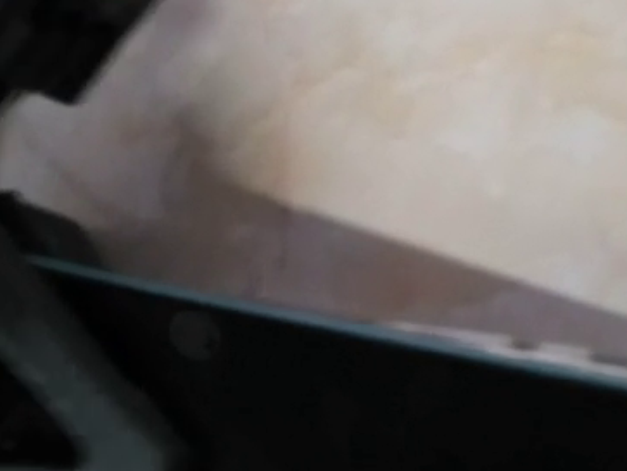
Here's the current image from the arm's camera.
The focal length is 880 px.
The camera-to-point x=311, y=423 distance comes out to 12.6cm.
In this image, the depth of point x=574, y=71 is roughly 13.6cm.
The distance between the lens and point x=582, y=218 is 13.0cm.
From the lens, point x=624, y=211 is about 12.6cm away.
